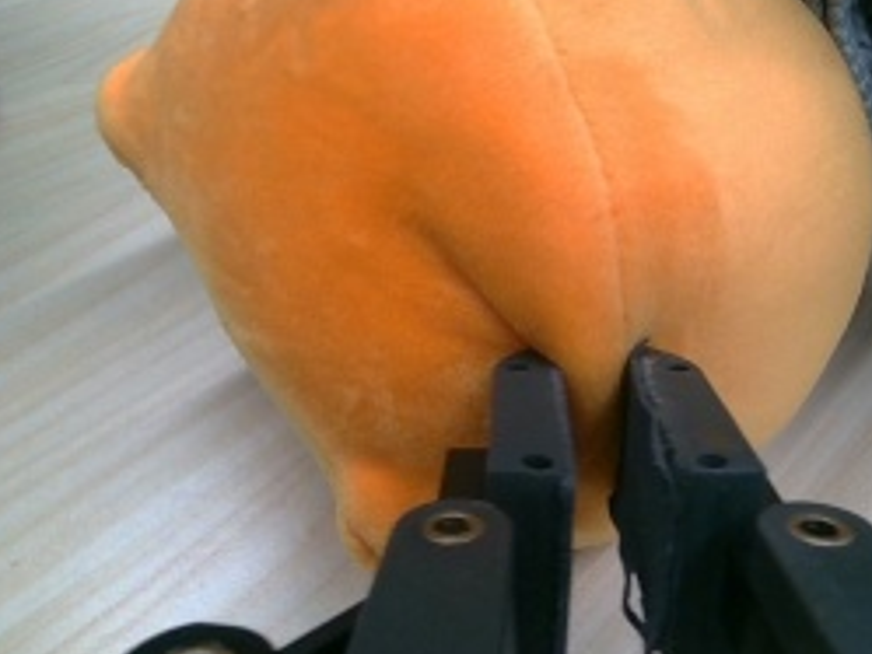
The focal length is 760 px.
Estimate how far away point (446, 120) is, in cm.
8.6
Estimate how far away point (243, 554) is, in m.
0.15
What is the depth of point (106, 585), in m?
0.15
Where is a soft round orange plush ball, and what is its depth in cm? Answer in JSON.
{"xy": [485, 183], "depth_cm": 8.7}
